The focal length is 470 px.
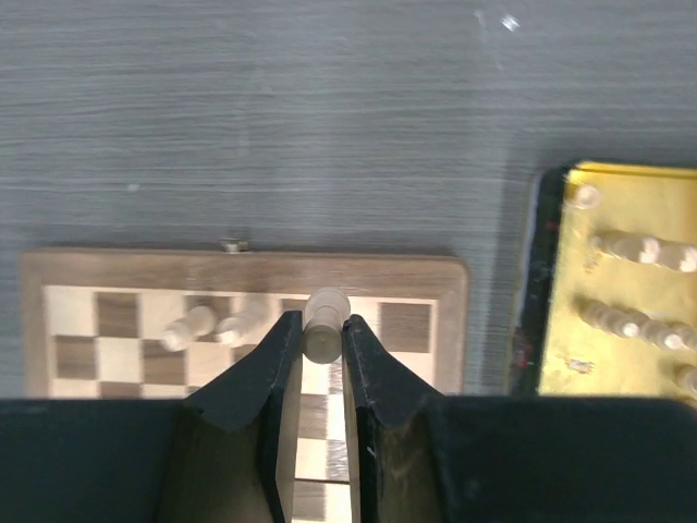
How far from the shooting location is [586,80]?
11.40 inches

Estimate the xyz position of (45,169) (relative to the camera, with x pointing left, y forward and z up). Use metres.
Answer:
(0.210, 0.317, 0.064)

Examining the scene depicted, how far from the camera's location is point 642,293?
0.298m

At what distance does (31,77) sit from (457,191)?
29.6cm

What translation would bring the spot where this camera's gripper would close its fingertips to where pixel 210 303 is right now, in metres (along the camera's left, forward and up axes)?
(0.078, 0.144, -0.007)

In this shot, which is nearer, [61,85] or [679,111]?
[679,111]

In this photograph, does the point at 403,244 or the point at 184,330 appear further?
the point at 403,244

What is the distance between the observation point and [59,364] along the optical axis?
30.4 cm

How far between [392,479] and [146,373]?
0.940ft

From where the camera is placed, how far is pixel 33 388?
0.307 m

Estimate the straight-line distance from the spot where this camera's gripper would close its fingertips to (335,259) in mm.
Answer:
139

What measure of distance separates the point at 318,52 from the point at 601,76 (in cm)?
17.3

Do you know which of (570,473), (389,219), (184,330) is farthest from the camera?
(389,219)

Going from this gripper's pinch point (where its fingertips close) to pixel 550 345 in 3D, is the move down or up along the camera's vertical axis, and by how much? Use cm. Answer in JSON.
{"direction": "down", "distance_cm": 3.4}

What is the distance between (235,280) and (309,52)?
0.151 m

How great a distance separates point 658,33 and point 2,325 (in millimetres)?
474

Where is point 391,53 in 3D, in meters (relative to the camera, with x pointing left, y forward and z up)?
(-0.027, 0.295, 0.129)

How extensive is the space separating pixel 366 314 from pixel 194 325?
0.347ft

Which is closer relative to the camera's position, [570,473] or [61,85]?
[570,473]

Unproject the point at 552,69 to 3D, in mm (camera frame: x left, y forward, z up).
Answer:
(-124, 290, 116)

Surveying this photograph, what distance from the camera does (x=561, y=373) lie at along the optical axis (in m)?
0.306

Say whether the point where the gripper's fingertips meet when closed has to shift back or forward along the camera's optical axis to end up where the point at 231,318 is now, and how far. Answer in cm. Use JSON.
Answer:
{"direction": "forward", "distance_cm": 14.1}

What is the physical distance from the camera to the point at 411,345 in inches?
11.31

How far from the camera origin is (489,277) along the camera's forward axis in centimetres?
30.5

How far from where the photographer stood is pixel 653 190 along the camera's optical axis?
0.291m

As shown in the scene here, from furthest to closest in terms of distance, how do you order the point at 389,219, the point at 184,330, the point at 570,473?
the point at 389,219, the point at 184,330, the point at 570,473

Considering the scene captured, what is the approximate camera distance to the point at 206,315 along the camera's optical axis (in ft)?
0.953
